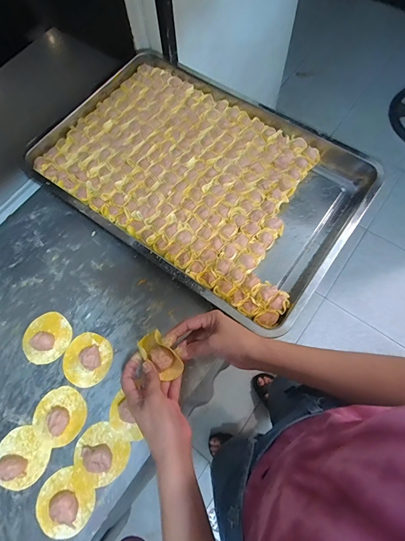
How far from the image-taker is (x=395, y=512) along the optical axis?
17.0cm

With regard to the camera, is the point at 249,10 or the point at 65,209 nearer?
the point at 65,209

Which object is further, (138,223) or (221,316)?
(138,223)

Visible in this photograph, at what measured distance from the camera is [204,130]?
2.083 feet

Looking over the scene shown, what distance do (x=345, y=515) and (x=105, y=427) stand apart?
38.4cm

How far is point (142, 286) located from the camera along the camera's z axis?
56.3cm

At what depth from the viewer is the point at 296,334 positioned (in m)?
1.359

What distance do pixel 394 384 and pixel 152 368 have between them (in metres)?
0.280

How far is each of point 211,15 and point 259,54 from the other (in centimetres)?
25.8

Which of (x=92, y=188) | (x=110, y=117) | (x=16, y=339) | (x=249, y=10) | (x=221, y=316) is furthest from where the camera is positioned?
(x=249, y=10)

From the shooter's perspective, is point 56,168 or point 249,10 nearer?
point 56,168

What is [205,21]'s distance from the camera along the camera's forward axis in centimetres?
115.2

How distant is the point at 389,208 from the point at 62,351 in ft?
4.853

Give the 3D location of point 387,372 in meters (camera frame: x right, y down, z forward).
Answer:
(0.199, 0.109, 0.343)

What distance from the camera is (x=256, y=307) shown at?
1.643ft

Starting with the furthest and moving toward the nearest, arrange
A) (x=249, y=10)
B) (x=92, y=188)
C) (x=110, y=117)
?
(x=249, y=10), (x=110, y=117), (x=92, y=188)

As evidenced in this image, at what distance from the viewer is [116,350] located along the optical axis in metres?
0.522

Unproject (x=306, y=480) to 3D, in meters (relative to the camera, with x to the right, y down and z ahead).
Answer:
(0.078, 0.159, 0.241)

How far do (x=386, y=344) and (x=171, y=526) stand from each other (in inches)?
48.37

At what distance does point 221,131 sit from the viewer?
2.066 feet

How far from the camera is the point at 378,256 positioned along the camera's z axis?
1.371 metres

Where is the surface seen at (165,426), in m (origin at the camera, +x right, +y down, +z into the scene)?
(-0.042, 0.178, 0.365)

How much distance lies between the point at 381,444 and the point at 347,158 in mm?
520
